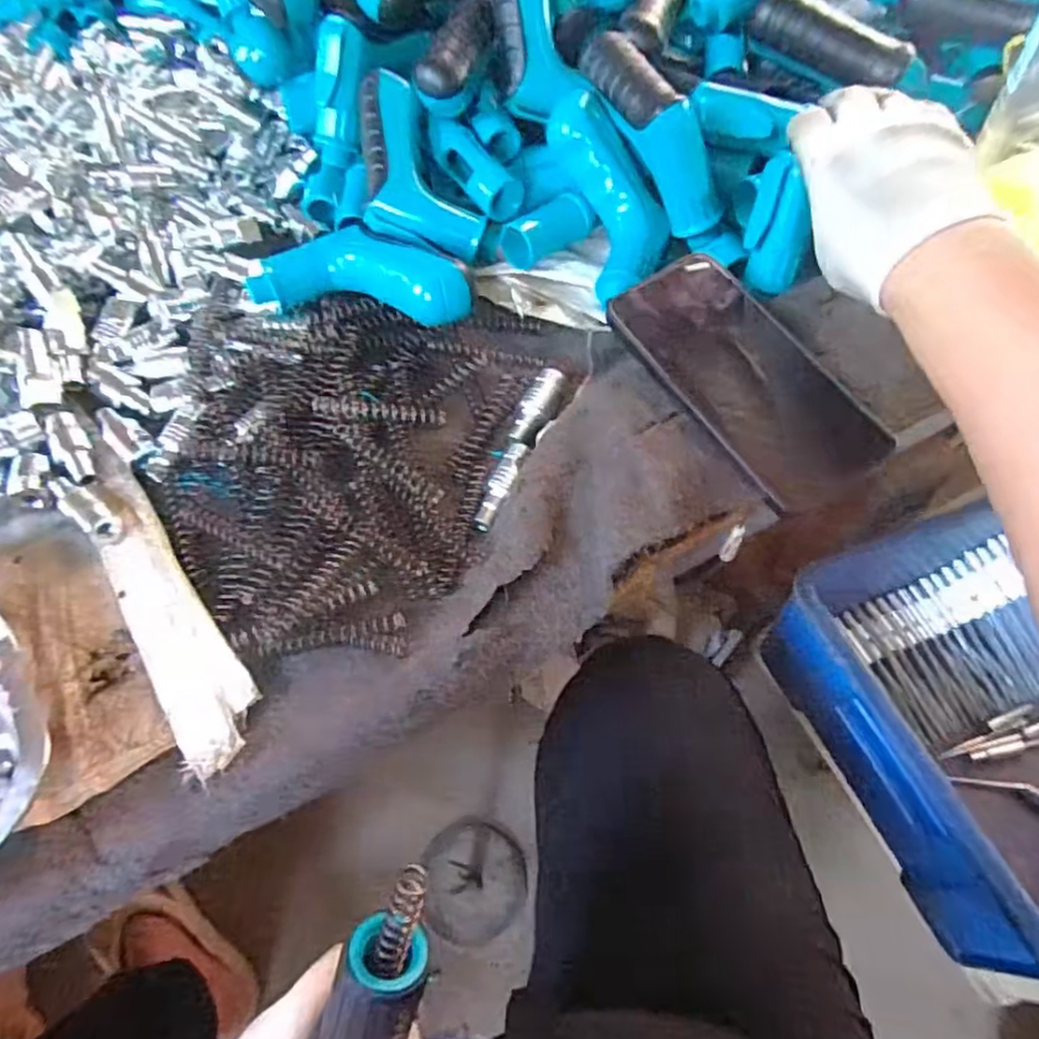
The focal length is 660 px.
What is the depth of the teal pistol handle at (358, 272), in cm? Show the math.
Edges: (248, 278), (472, 303)
Real span ≈ 13.8 cm
Span in the image = sqrt((472 - 248)^2 + (303 - 278)^2) = 225 px
Distance = focal length * real span / span in the image = 660 * 13.8 / 225 = 40.5 cm
